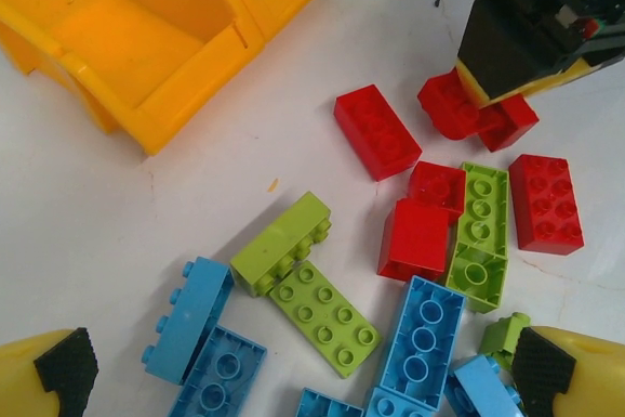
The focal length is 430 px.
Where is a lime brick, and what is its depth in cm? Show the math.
Pixel: (318, 310)
Opposite edges: (286, 277), (364, 359)
Span in pixels = sqrt((364 - 286)^2 + (359 - 277)^2) = 113 px
Real span ≈ 6.3 cm
Depth = focal length * real span / span in pixels = 430 * 6.3 / 113 = 24.0 cm
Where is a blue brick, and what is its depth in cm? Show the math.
Pixel: (202, 416)
Opposite edges: (184, 386), (238, 414)
Span in pixels = sqrt((238 - 184)^2 + (414 - 386)^2) = 61 px
Real span ≈ 3.1 cm
Depth = focal length * real span / span in pixels = 430 * 3.1 / 61 = 21.9 cm
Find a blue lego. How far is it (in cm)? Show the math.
Pixel: (200, 302)
Opposite edges: (161, 377), (216, 262)
Span in pixels = sqrt((216 - 161)^2 + (377 - 262)^2) = 127 px
Real span ≈ 6.3 cm
Depth = focal length * real span / span in pixels = 430 * 6.3 / 127 = 21.3 cm
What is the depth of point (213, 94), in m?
0.296
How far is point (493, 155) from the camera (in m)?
0.310
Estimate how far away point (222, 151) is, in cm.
30.4
